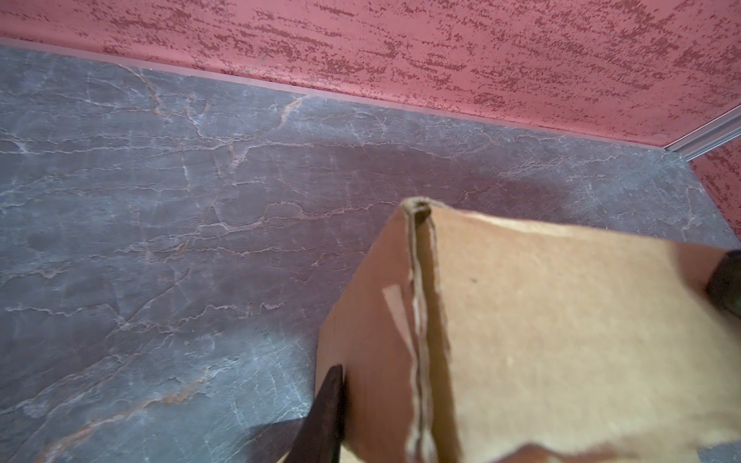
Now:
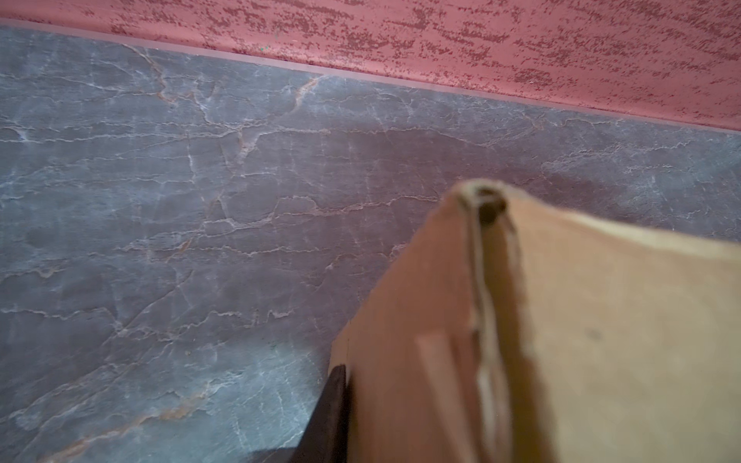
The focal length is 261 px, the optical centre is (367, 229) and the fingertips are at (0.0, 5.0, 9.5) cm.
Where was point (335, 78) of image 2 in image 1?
[317, 98]
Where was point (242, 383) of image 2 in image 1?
[238, 368]
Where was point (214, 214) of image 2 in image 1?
[208, 218]
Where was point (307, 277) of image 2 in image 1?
[295, 274]
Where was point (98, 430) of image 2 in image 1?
[104, 415]
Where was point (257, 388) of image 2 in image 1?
[252, 371]
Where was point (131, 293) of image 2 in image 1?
[132, 290]
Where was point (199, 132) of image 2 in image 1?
[193, 145]
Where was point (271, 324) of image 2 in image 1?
[264, 315]
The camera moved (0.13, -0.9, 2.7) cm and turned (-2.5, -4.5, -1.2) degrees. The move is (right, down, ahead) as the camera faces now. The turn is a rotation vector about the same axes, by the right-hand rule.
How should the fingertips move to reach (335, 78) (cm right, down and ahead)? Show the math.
Match in image 1: (317, 98)
Lens distortion: small
Corrected for the turn = (317, 98) rotated by (2.5, 4.5, 1.2) degrees = (340, 84)
Shift in y = 84 - 78 = 6 px, too small to triangulate
Depth ≈ 25.1 cm
Right of the camera ≈ -3.1 cm
Down from the camera ≈ -13.6 cm
From the fingertips = (right, down, depth) - fingertips = (-3.1, -13.6, 25.1) - (0.0, 5.0, 9.5) = (-3.1, -18.6, 15.6) cm
Between the fingers? no
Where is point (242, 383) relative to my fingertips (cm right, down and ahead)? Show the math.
Match in image 1: (238, 368)
Lens distortion: small
Corrected for the turn = (238, 368) rotated by (2.5, 4.5, 1.2) degrees = (262, 347)
Shift in y = 347 - 383 = -36 px
Pixels from centre = 347 - 229 = 118 px
Depth = (focal length * move down - pixels from centre * move ahead) / shift = (261 * (-0.9) - 118 * 2.7) / (-36) = (-234.9 - 318.6) / (-36) = -553.5 / (-36) = 15.4 cm
Right of the camera ≈ -7.4 cm
Down from the camera ≈ 8.5 cm
From the fingertips = (right, down, depth) - fingertips = (-7.4, 8.5, 15.4) - (0.0, 5.0, 9.5) = (-7.4, 3.5, 5.9) cm
Between the fingers? no
